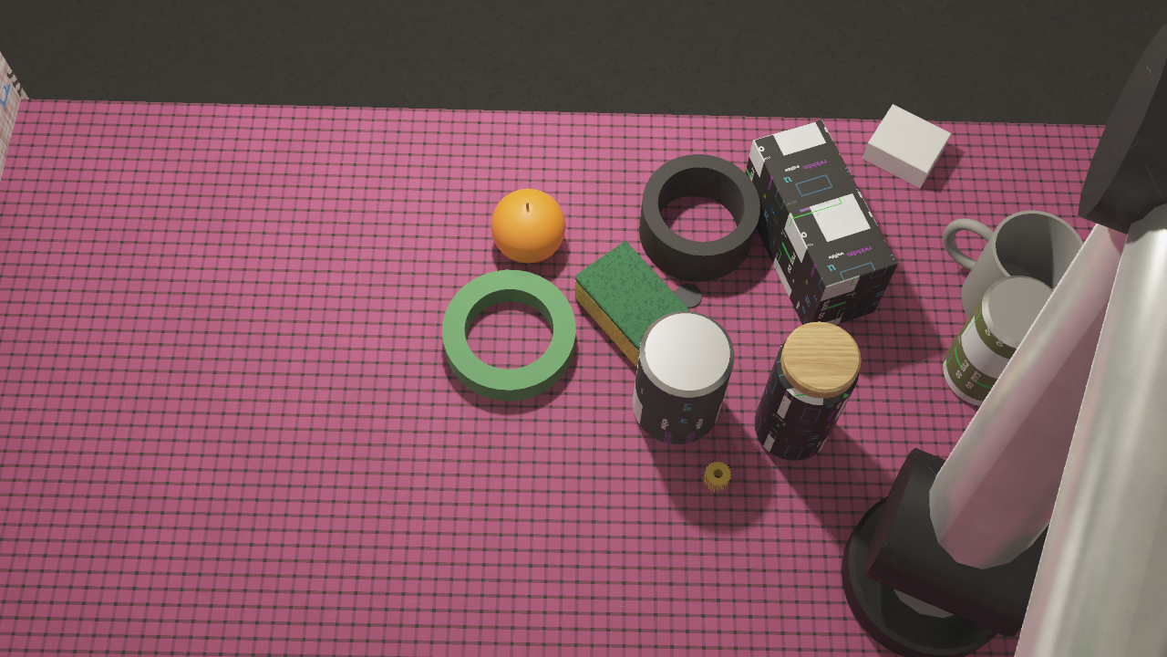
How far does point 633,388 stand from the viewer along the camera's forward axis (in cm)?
111.5

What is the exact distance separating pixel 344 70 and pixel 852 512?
1362 millimetres

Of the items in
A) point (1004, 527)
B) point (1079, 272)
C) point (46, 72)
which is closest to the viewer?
point (1079, 272)

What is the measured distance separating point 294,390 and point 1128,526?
733 millimetres

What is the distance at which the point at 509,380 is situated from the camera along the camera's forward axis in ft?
3.575

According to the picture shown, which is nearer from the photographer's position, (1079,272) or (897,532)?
(1079,272)

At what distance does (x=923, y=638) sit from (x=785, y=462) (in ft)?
0.595

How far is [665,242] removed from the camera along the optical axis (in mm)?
1123

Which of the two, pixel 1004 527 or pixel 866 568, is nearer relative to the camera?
pixel 1004 527

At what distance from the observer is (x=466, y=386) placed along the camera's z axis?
1.112 m

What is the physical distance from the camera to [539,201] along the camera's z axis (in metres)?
1.126

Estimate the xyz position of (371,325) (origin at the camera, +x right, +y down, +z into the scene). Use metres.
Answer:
(-0.185, -0.003, 1.136)

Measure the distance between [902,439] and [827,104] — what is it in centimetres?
113.6

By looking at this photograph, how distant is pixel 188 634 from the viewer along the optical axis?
3.336 feet

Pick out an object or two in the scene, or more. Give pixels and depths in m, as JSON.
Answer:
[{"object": "can", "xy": [682, 377], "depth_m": 1.000}]

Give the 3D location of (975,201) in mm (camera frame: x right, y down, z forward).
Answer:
(363, -118, 1204)

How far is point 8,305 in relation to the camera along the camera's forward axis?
113.8 cm

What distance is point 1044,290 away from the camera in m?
1.026
